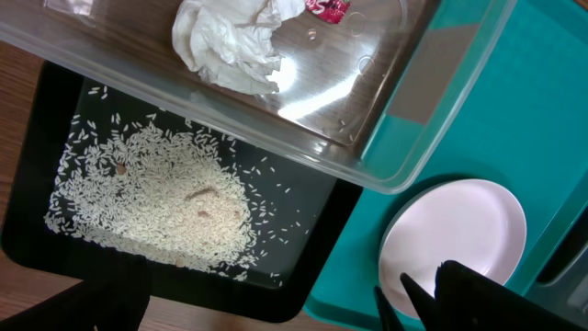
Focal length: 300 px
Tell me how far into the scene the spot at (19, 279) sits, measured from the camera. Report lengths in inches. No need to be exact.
11 inches.
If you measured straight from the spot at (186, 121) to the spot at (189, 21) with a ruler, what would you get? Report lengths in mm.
95 millimetres.
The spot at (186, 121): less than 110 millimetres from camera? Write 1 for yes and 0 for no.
0
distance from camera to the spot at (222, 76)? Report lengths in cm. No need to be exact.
23 centimetres.
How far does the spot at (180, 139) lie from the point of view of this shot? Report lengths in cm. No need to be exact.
27 centimetres.
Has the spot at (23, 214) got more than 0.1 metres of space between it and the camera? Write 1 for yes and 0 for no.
1
